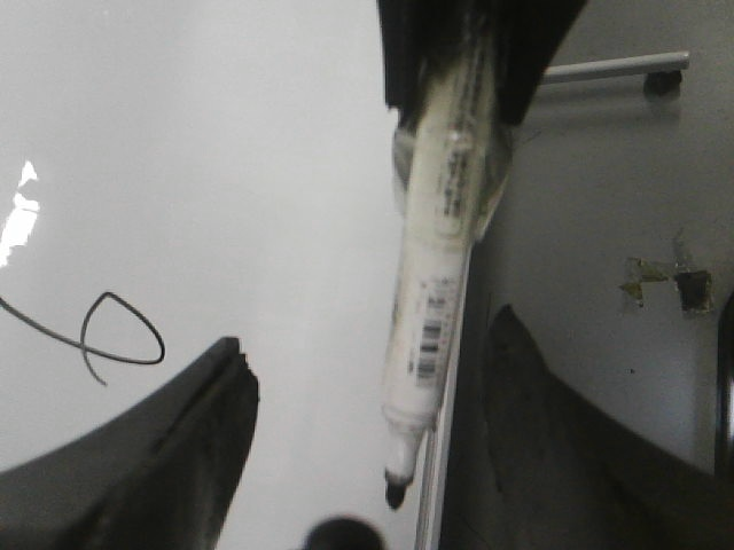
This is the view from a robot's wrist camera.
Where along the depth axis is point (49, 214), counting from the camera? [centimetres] 28.6cm
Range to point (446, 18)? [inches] 4.1in
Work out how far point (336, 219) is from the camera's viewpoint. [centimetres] 36.5cm
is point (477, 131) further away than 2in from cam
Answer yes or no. yes
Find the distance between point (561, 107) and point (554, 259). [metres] 0.340m
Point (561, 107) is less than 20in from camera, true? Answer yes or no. no
